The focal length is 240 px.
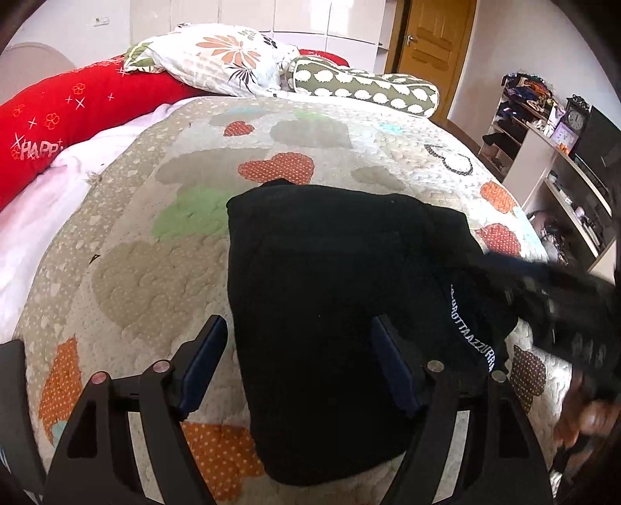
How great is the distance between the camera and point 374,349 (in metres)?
0.107

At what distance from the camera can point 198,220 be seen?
0.689ft

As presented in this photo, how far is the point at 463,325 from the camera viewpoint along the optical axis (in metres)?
0.121

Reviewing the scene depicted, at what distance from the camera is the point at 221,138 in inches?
12.38

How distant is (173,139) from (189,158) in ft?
0.252

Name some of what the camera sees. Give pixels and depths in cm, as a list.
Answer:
- heart-patterned quilt [155, 280]: 16.6 cm

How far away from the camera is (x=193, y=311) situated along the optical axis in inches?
6.06

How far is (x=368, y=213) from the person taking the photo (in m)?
0.158

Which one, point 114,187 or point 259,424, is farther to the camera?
point 114,187

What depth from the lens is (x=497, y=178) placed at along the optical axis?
146.1cm

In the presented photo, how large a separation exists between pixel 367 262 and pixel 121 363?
0.180 m

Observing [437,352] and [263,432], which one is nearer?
[263,432]

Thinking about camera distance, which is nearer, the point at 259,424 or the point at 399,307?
the point at 259,424

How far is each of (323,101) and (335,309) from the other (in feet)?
1.736

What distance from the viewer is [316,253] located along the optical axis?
5.35 inches

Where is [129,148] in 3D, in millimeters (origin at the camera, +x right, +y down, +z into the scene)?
(-278, -173, 292)

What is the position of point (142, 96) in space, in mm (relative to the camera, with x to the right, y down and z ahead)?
(-373, -377, 386)

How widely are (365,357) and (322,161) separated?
0.831 feet
